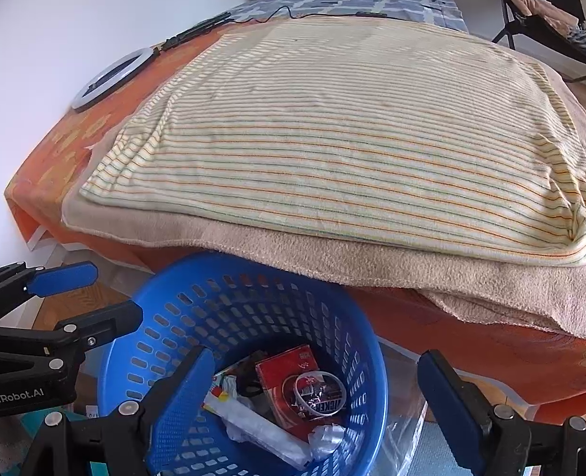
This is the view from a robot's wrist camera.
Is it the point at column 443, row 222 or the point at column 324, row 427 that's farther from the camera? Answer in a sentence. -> The point at column 324, row 427 is the farther one.
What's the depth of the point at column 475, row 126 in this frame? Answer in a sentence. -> The depth is 8.6 in.
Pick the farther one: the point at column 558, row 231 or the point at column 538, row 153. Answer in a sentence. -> It would be the point at column 538, row 153.
